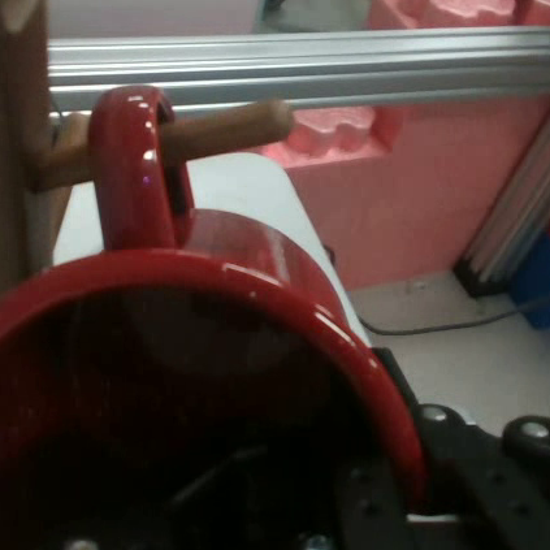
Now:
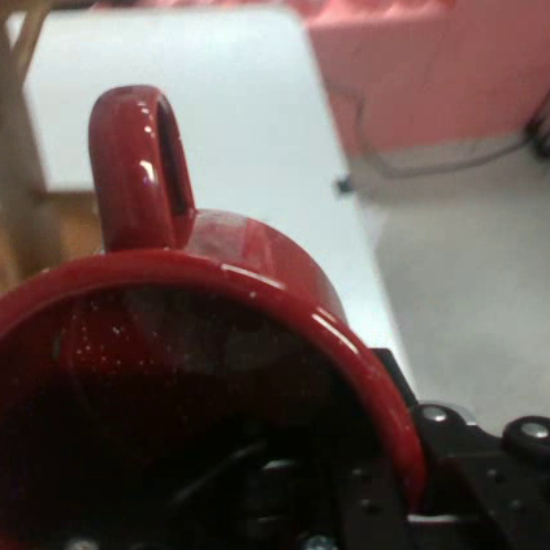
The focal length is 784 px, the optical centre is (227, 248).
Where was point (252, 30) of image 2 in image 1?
[230, 178]
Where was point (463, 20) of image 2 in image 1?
[399, 162]
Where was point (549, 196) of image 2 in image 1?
[490, 336]
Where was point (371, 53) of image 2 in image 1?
[309, 198]
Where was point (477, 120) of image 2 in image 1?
[409, 260]
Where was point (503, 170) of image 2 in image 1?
[441, 311]
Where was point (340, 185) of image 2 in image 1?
hidden
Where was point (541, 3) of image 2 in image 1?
[472, 144]
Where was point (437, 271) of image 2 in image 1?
hidden
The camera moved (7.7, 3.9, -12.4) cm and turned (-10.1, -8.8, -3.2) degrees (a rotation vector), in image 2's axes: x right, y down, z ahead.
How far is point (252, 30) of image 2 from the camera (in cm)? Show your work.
Match in image 1: (230, 178)
Lens distortion: small
Without the rotation = (230, 178) rotated by (10.1, 8.8, 3.2) degrees = (362, 37)
Disparity in x = 362 - 252 = 110 px
Pixels from centre = 362 - 227 = 135 px
Depth = (focal length × move right - pixels from centre × move ahead) / disparity = (784 × 7.7 - 135 × (-12.4)) / 110 = (6036.8 - (-1674)) / 110 = 7710.8 / 110 = 70.1 cm
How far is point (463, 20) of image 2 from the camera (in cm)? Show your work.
Match in image 1: (399, 162)
Lens distortion: small
Without the rotation = (399, 162) rotated by (10.1, 8.8, 3.2) degrees = (549, 24)
Disparity in x = 549 - 463 = 86 px
Pixels from centre = 549 - 227 = 322 px
Depth = (focal length × move right - pixels from centre × move ahead) / disparity = (784 × 7.7 - 322 × (-12.4)) / 86 = (6036.8 - (-3992.8)) / 86 = 10029.6 / 86 = 116.6 cm
